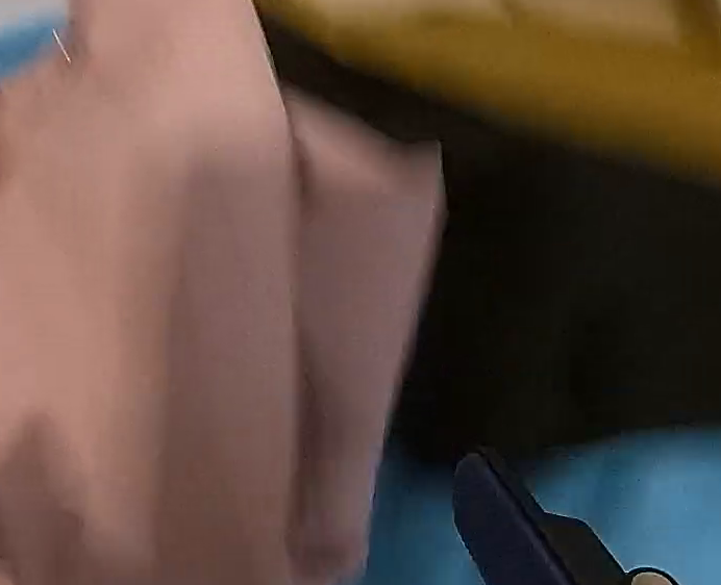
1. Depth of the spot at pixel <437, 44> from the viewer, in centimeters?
17.0 centimeters
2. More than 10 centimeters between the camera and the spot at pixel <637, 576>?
no
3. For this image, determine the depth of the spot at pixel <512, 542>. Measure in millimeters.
94 millimeters
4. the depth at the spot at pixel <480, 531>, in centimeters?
10.6 centimeters
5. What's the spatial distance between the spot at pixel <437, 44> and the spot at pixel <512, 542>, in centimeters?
13.2 centimeters
